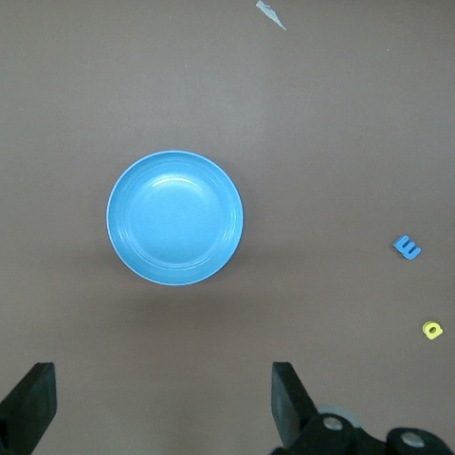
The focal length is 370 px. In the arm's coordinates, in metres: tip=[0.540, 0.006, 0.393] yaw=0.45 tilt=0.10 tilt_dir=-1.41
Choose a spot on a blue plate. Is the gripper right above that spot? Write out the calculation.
Blue plate: at (175, 218)
Spot straight below the gripper: (188, 224)
Gap right in the picture ≈ -0.019 m
Gap up in the picture ≈ 0.009 m
Picture right, in the arm's axes = (cos(yaw), sin(yaw)) = (cos(0.45), sin(0.45)) = (0.900, 0.435)
Picture up, in the arm's axes = (-sin(yaw), cos(yaw)) = (-0.435, 0.900)
Move = gap right × picture right + gap up × picture up = -0.019 × (0.900, 0.435) + 0.009 × (-0.435, 0.900) = (-0.021, 0.000) m
Goal = tip + move = (0.540, 0.006) + (-0.021, 0.000) = (0.519, 0.006) m
Length of the move = √((-0.021)² + 0.000²) = 0.021 m
Lined up (within 0.02 m)? 0.021 ≥ 0.02, so no
